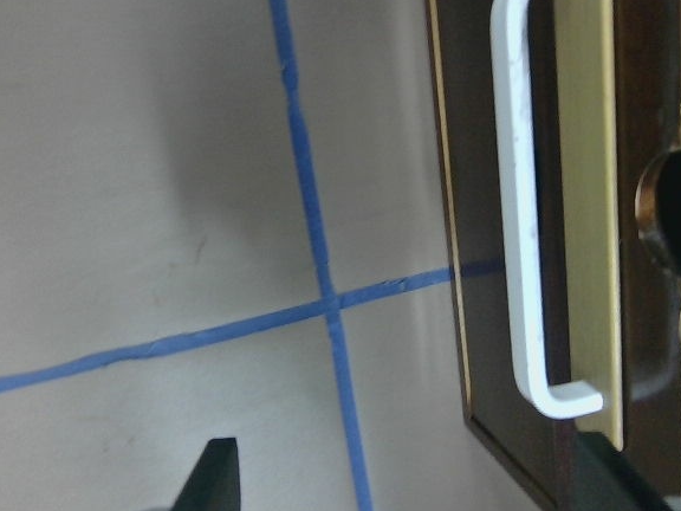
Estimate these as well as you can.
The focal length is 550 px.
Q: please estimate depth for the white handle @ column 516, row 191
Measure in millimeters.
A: Around 208 mm
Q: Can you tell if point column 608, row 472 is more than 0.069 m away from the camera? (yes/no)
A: Yes
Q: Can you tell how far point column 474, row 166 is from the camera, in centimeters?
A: Around 29.4 cm
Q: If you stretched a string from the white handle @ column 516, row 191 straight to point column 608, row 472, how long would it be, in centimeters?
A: Around 11.3 cm
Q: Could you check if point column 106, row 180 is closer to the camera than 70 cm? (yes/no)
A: Yes
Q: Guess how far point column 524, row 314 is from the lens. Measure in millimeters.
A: Around 215 mm
